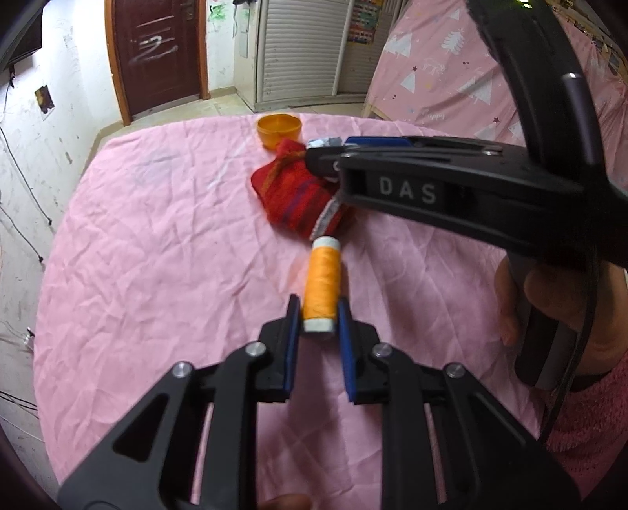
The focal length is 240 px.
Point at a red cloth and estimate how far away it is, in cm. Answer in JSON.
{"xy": [295, 199], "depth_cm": 14.6}
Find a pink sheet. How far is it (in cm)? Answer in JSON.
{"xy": [168, 264], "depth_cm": 12.8}
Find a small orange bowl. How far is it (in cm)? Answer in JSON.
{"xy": [273, 128], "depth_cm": 20.2}
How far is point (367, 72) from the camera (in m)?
1.890
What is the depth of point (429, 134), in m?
0.267
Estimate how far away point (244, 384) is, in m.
0.061
